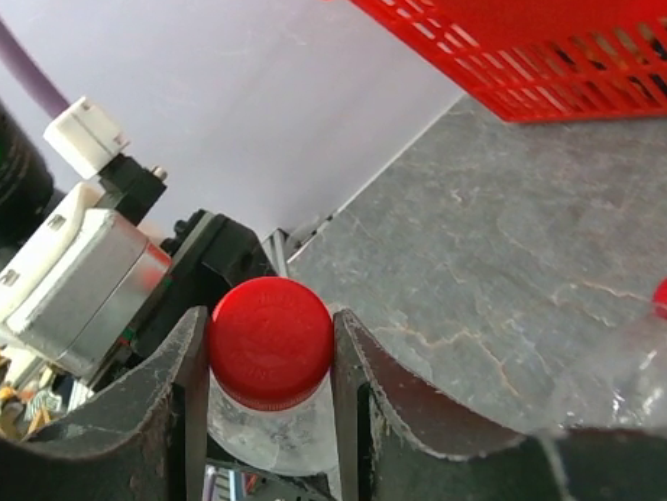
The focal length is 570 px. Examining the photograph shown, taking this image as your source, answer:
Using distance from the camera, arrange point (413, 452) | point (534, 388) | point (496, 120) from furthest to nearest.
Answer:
point (496, 120), point (534, 388), point (413, 452)

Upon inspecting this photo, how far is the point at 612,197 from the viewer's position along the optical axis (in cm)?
44.0

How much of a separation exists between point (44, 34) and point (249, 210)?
1.078ft

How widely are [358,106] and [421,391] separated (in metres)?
0.656

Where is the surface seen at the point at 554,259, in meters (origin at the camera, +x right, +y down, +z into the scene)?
(0.168, 0.007, 0.449)

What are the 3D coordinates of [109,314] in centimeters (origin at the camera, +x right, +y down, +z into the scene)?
(-6.2, 1.8, 15.1)

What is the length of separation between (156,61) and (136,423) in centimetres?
63.9

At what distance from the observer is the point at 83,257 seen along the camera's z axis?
0.143 metres

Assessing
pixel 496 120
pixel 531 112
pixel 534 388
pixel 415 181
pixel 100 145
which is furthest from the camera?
pixel 415 181

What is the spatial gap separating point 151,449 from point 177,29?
635 mm

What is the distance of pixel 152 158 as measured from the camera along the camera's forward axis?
2.318 ft

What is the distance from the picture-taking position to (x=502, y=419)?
40.7 centimetres

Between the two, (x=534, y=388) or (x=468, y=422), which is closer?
(x=468, y=422)

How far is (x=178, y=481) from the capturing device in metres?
0.090

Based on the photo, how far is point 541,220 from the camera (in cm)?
47.6

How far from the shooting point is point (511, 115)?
53.7cm

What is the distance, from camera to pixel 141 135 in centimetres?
68.6

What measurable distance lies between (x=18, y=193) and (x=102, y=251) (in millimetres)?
87

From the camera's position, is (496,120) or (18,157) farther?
(496,120)

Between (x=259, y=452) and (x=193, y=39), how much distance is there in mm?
549

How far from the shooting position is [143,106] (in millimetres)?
666

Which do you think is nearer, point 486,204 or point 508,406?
point 508,406

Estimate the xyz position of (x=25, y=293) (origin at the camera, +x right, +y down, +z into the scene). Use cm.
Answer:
(-8.2, 1.1, 14.4)
